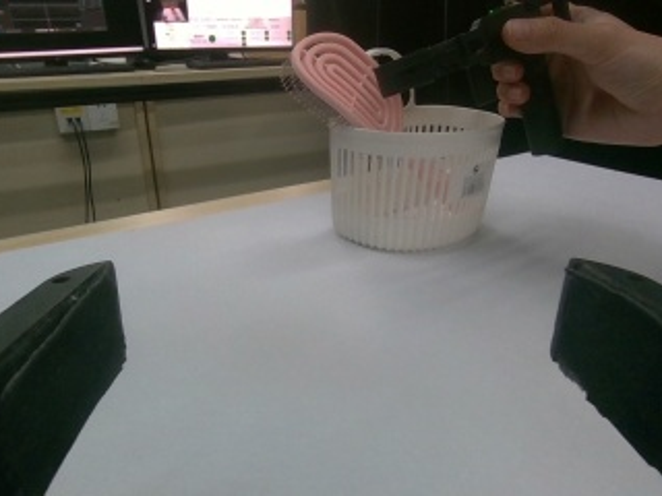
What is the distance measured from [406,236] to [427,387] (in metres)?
0.162

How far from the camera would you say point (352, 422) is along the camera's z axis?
0.714ft

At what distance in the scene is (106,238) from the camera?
396 millimetres

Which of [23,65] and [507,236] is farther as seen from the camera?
[23,65]

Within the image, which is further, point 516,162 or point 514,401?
point 516,162

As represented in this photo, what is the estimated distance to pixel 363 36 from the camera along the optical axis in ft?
5.022

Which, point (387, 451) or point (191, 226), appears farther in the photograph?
point (191, 226)

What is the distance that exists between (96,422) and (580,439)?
229mm

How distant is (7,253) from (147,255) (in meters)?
0.125

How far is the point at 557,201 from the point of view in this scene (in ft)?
1.677

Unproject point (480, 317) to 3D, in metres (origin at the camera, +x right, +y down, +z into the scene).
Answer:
(0.098, 0.046, 0.306)

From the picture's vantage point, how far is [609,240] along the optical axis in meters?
0.422

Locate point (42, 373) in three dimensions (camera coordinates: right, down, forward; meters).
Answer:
(-0.042, 0.018, 0.061)

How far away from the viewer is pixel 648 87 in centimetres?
28.7

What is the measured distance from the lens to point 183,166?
4.897 feet

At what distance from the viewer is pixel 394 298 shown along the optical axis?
1.060 feet

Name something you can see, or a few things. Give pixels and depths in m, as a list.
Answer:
- white slotted basket [416, 187]: 0.360 m
- pink oval hairbrush [344, 77]: 0.367 m
